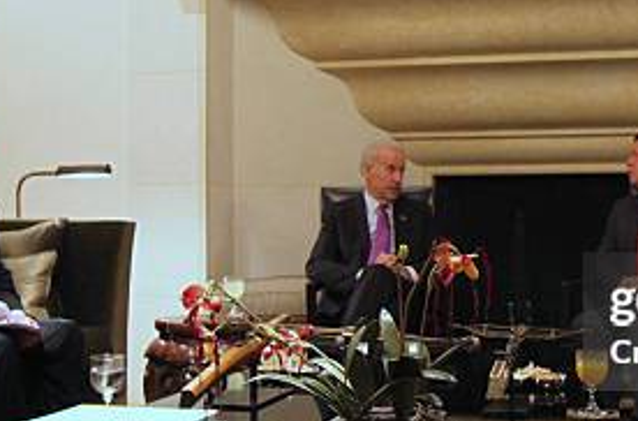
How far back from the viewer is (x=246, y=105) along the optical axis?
484cm

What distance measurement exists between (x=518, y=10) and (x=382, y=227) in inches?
41.6

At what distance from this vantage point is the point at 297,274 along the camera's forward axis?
16.2 feet

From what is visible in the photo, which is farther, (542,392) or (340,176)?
(340,176)

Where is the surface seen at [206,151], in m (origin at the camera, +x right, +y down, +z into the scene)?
(-0.45, -0.24, 4.65)

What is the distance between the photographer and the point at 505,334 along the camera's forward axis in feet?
9.95

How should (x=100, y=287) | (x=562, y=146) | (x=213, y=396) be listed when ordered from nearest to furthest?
(x=213, y=396)
(x=100, y=287)
(x=562, y=146)

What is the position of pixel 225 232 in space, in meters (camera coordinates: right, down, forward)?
(-0.39, 0.09, 4.79)

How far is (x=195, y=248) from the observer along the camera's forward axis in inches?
184

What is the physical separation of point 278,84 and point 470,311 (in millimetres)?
1339

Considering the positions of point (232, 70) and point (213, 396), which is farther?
point (232, 70)

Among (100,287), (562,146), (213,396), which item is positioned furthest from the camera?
(562,146)

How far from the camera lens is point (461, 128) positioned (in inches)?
187

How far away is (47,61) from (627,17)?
2.44 m

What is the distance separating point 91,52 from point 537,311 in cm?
216

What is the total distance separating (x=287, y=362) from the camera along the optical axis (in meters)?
2.13

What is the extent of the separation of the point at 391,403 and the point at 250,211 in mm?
2990

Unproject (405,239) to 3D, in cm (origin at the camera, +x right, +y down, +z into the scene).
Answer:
(32, 11, 410)

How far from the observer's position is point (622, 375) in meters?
3.59

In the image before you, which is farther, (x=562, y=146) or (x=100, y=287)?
(x=562, y=146)

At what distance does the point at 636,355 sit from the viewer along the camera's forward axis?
360cm

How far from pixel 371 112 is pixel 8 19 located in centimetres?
160

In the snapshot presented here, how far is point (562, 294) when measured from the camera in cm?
454
